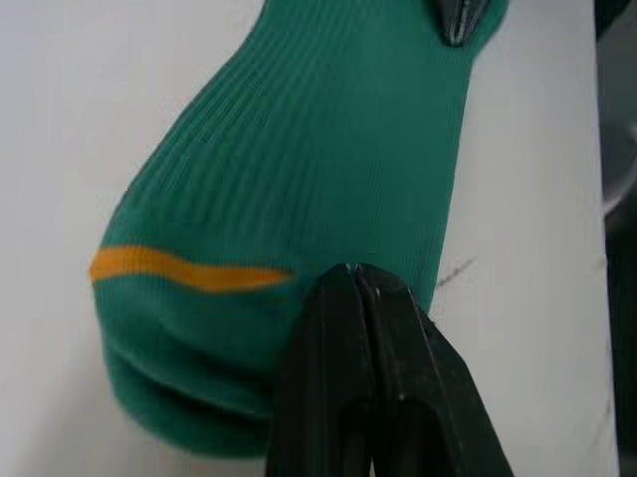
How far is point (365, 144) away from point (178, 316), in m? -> I'd say 0.07 m.
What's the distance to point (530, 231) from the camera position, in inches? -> 5 in, roughly.
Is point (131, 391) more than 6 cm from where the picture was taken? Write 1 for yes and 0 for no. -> 1
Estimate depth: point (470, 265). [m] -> 0.11 m.
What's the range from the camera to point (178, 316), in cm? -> That's 8 cm.
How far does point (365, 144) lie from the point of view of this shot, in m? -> I'd say 0.12 m.
